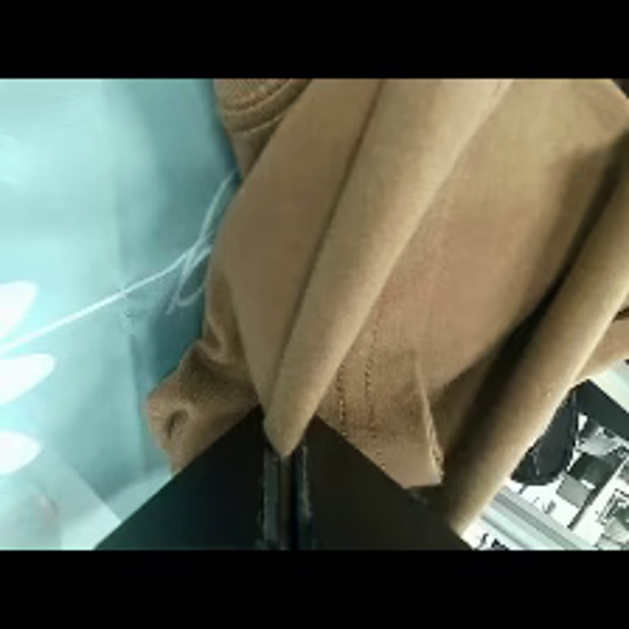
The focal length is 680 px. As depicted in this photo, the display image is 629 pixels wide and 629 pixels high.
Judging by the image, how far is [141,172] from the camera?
157 millimetres

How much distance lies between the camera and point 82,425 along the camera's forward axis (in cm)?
18.3

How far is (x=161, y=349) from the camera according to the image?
0.192 m

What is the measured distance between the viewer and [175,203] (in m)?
0.169

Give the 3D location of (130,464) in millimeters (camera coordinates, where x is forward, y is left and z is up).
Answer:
(207, 50, -43)

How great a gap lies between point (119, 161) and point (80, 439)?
3.10 inches

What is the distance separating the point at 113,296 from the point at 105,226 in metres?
0.020

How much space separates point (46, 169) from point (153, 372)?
73 millimetres

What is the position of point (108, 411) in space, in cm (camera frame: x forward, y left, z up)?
(18.8, 5.2, -2.4)

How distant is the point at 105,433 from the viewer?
0.191 m

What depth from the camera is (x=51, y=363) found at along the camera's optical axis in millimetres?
165

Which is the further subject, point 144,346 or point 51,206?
point 144,346

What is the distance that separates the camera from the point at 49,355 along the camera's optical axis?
6.39 inches

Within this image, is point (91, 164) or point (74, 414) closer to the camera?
point (91, 164)

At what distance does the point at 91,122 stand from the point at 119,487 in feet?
0.378

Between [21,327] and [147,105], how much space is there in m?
0.057

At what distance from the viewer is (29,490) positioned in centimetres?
18.0

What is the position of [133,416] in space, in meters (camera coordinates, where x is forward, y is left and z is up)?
(0.197, 0.047, -0.027)

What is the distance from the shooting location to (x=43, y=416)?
17.1 centimetres

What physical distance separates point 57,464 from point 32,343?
42 mm

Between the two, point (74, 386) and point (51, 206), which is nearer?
point (51, 206)
